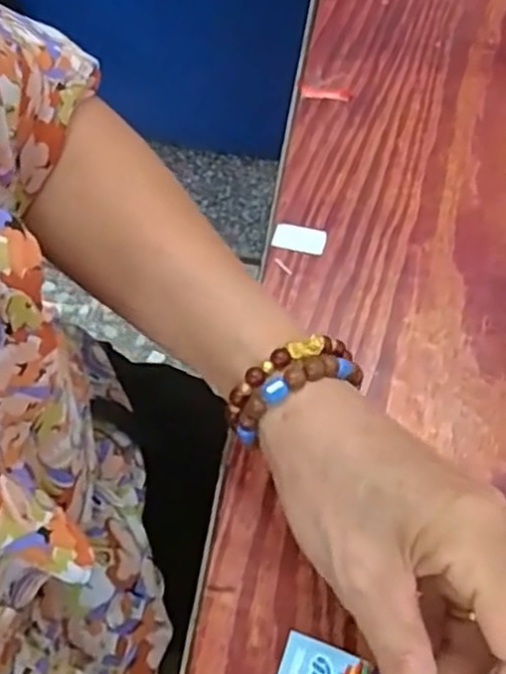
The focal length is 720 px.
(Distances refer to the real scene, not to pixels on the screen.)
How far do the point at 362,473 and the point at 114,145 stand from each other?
0.646 feet

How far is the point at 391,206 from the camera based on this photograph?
45.3cm

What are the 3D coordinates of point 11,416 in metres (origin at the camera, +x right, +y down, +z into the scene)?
(-0.087, 0.027, 0.273)

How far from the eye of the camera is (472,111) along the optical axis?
0.477 meters

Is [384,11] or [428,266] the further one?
[384,11]

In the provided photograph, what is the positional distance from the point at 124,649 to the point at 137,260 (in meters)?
0.209

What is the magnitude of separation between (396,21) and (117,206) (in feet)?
1.032

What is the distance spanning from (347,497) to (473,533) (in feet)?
0.142

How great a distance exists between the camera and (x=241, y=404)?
11.17 inches

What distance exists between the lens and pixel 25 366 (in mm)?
258

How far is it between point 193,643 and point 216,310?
0.556 ft

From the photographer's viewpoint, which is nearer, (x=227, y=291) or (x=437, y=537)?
(x=437, y=537)

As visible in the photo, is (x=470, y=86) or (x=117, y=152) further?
(x=470, y=86)

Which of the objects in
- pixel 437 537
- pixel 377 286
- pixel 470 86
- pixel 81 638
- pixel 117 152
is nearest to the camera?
pixel 437 537

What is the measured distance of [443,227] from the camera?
1.448ft

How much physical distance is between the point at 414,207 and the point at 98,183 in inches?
8.39

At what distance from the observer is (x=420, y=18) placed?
515 mm

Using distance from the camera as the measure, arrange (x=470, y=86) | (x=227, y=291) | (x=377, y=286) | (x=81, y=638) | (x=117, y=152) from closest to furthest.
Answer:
(x=227, y=291)
(x=117, y=152)
(x=81, y=638)
(x=377, y=286)
(x=470, y=86)

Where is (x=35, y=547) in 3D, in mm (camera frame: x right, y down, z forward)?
(-77, 73, 275)

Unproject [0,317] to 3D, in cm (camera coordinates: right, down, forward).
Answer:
(-8.2, -0.7, 24.3)

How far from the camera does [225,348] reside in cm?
29.3

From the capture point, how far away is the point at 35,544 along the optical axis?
0.275m

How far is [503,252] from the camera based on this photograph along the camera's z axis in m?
0.430
